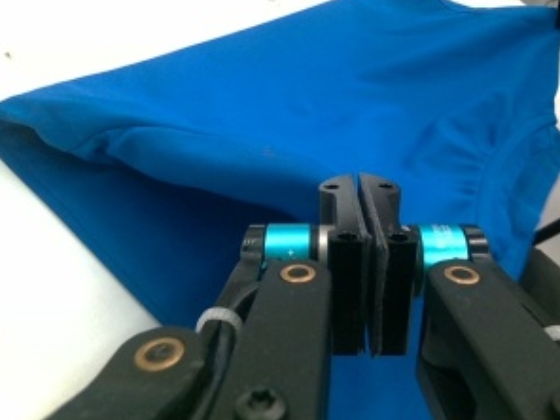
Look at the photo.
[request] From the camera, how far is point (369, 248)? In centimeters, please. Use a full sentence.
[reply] Point (369, 248) lies at roughly 8.8 cm from the camera.
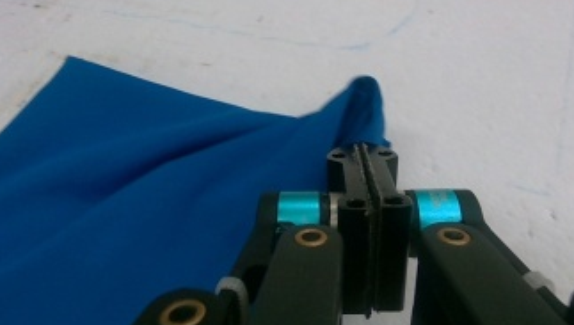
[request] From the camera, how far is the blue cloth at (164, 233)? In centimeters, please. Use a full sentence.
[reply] The blue cloth at (164, 233) lies at roughly 14.3 cm from the camera.
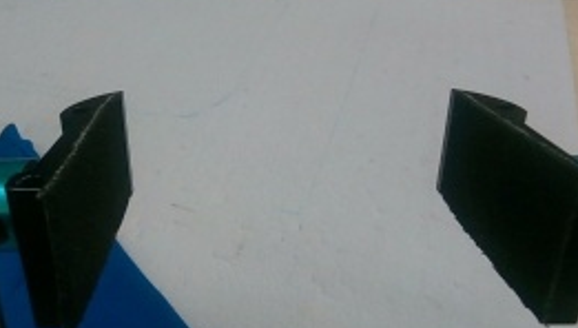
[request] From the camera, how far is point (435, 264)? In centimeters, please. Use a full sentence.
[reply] Point (435, 264) lies at roughly 21.5 cm from the camera.
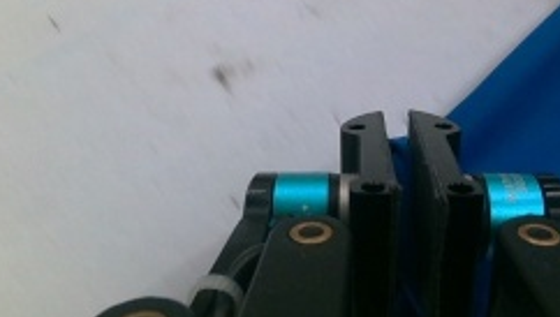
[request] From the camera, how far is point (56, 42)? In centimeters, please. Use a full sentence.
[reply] Point (56, 42) lies at roughly 16.8 cm from the camera.
